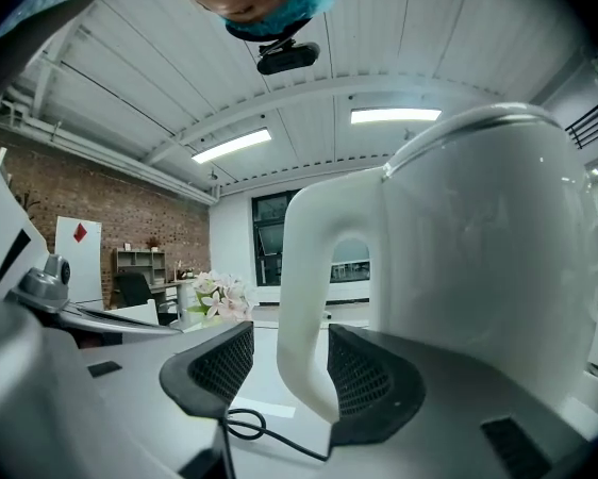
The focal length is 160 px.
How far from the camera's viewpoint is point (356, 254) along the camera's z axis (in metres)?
3.304

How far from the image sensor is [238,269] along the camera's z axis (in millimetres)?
3464

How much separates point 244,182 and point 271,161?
97.3cm

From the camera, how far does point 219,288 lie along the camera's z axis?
368 mm

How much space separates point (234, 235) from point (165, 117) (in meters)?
2.643

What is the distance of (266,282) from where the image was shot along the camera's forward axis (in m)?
3.637

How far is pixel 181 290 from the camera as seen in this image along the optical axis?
2240mm

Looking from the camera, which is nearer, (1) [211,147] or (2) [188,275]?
(1) [211,147]

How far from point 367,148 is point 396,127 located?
2.257 feet

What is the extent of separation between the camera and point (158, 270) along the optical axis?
2126mm

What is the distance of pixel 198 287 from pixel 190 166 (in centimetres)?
322.8

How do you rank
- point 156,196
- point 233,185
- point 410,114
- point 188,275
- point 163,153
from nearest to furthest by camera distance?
point 410,114 → point 163,153 → point 156,196 → point 188,275 → point 233,185

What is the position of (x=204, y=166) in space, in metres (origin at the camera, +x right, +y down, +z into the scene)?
(-1.816, -1.438, 2.706)

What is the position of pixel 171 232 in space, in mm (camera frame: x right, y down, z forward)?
(-2427, -149, 2577)

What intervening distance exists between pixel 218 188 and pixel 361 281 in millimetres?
3801

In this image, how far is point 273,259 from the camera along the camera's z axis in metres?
3.662

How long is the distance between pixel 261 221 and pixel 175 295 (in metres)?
2.396

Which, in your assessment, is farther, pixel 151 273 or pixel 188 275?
pixel 188 275

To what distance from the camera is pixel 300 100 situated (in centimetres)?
146.8

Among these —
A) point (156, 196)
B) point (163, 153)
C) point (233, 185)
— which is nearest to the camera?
point (163, 153)

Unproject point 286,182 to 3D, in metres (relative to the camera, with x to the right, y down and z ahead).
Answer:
(-0.264, -1.266, 3.462)

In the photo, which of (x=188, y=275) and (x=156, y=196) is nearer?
(x=156, y=196)

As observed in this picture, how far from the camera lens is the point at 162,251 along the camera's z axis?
2239mm
